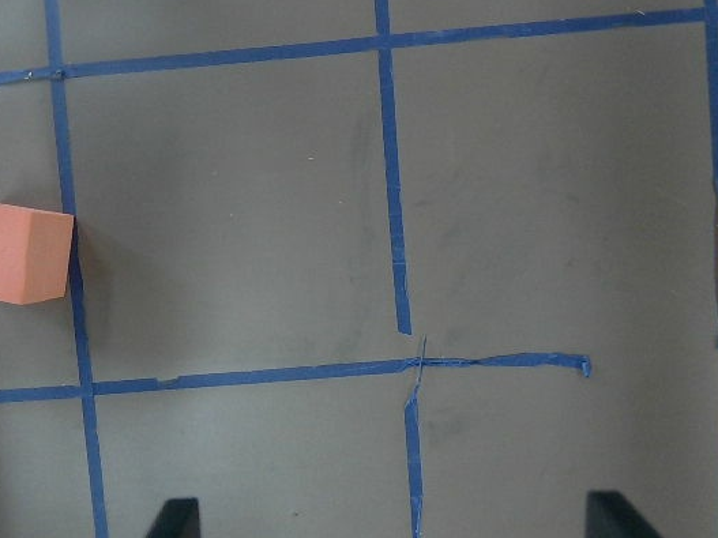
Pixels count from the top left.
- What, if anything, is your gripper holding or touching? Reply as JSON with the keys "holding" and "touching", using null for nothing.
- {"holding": null, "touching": null}
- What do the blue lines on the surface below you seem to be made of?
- They seem to be made of strips of blue adhesive tape.
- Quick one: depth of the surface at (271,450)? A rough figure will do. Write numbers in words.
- Four hundred seventy-two millimetres
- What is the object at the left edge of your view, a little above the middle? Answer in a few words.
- An orange block
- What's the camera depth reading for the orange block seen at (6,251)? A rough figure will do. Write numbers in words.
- Four hundred five millimetres
